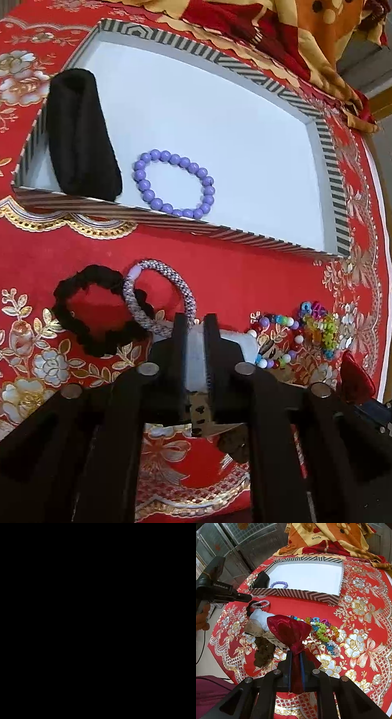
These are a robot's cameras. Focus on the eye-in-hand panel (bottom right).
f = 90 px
Q1. Please estimate how far point (333, 634) lies from the red bow located at (290, 628). (Unit: m)
A1. 0.111

Q2. Need to know the nearer one: point (266, 607) or the red bow located at (290, 628).
A2. red bow located at (290, 628)

Q3. Point (333, 634) or point (230, 631): which one is farther away from the camera?
A3. point (230, 631)

Q4. Estimate depth: point (350, 640). (Unit: m)
A4. 0.169

